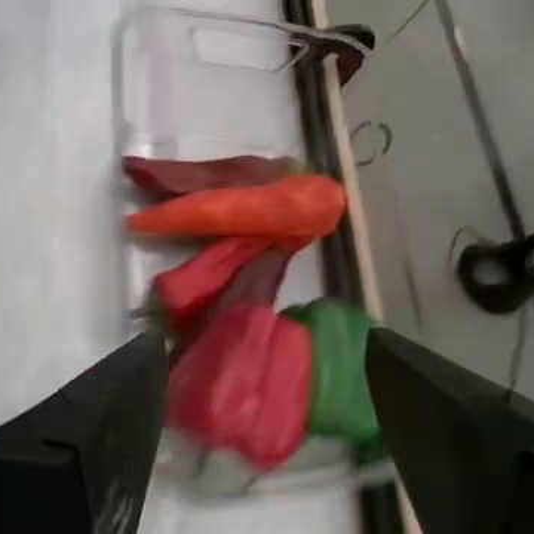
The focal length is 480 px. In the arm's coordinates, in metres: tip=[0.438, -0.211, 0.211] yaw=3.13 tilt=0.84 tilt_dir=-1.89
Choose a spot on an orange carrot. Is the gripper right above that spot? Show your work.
Orange carrot: at (239, 208)
Where the gripper would land: (126, 436)
Offset right in the image ≈ 0.052 m
Offset up in the image ≈ 0.137 m
Image right, in the arm's axes = (cos(yaw), sin(yaw)) = (cos(3.13), sin(3.13)) = (-1.000, 0.012)
Image up, in the arm's axes = (-sin(yaw), cos(yaw)) = (-0.012, -1.000)
Move = offset right × image right + offset up × image up = 0.052 × (-1.000, 0.012) + 0.137 × (-0.012, -1.000) = (-0.054, -0.136) m
New position = tip + move = (0.438, -0.211) + (-0.054, -0.136) = (0.384, -0.347) m
Length of the move = √((-0.054)² + (-0.136)²) = 0.146 m
Lined up (within 0.02 m)? 0.146 ≥ 0.02, so no
